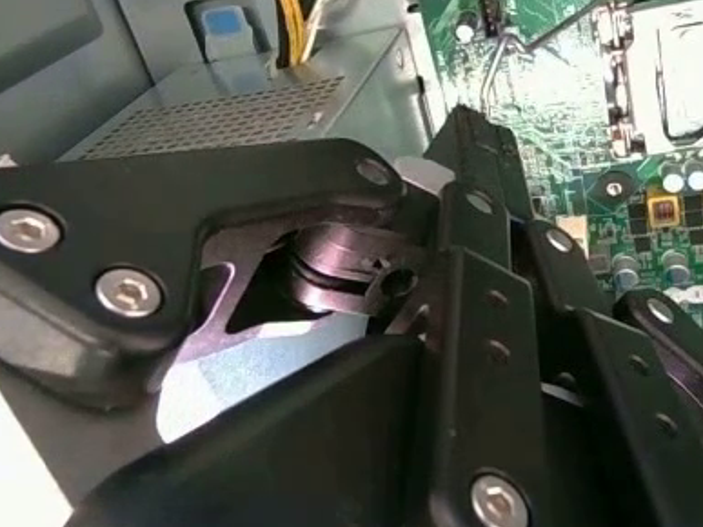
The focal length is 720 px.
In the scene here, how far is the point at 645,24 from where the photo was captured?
0.627 ft

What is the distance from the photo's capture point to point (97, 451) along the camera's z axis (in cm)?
7.3

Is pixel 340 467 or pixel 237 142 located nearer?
pixel 340 467

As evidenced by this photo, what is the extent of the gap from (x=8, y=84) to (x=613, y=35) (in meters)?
0.17

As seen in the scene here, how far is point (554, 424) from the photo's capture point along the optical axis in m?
0.09

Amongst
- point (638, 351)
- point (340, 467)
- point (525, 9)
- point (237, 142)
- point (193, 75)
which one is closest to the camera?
point (340, 467)

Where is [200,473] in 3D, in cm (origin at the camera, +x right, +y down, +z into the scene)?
(-1.3, 1.8, 6.4)

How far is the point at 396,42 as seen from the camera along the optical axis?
0.721ft

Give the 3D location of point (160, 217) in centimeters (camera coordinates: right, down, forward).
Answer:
(-2.2, -0.6, 8.7)

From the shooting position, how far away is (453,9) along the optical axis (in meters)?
0.21

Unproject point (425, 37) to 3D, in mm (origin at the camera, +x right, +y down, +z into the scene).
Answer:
(23, -70, 217)

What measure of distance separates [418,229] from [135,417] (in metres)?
0.06

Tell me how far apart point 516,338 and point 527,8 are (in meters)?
0.15

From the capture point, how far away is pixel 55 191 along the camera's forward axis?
0.08 metres

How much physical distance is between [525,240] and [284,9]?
11.2cm

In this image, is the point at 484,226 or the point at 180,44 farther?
the point at 180,44

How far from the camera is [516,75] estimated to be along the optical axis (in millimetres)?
216

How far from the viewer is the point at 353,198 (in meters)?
0.11

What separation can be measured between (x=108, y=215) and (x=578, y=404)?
6.2 centimetres

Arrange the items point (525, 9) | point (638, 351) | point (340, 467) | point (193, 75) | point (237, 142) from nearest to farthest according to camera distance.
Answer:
point (340, 467) < point (638, 351) < point (237, 142) < point (525, 9) < point (193, 75)

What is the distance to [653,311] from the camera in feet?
0.39

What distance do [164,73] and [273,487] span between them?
228 mm

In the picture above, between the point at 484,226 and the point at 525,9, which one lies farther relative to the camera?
the point at 525,9
